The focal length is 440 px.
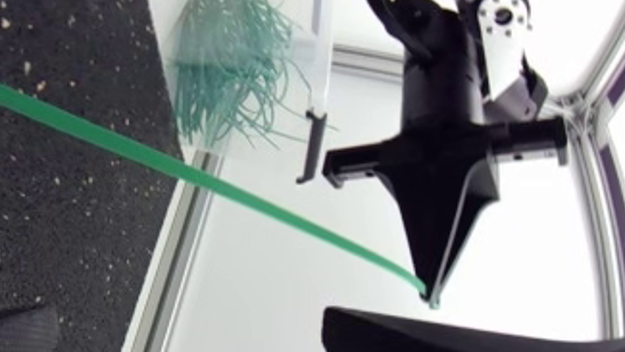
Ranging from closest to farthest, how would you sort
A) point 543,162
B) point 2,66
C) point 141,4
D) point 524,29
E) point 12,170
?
point 2,66 < point 12,170 < point 524,29 < point 141,4 < point 543,162

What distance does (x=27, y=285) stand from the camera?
22.1 cm

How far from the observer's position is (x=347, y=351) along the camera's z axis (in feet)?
0.290

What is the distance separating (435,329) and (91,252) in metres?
0.310

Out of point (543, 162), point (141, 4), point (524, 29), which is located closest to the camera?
point (524, 29)

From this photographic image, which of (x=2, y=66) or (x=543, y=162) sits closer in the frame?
(x=2, y=66)

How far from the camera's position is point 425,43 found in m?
0.291

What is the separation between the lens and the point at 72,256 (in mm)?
277

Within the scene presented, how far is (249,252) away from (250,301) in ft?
0.244

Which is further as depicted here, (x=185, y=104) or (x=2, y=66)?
(x=185, y=104)

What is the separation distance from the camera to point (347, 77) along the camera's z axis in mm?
856

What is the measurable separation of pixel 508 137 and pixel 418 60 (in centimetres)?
8.6

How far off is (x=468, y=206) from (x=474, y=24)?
13.1cm

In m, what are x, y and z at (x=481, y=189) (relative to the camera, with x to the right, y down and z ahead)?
(0.102, 0.006, 0.248)

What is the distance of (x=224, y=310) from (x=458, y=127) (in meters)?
0.445

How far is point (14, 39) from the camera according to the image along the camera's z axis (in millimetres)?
177

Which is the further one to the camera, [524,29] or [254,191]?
[254,191]

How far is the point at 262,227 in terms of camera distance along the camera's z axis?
2.150ft

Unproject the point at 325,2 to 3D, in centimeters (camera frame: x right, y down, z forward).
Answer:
(2.4, -19.6, 47.5)

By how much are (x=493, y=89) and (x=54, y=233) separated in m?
0.330

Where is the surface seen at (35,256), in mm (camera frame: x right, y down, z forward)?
(-169, 50, 227)

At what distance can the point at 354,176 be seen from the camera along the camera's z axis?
11.77 inches

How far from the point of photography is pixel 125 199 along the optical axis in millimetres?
370
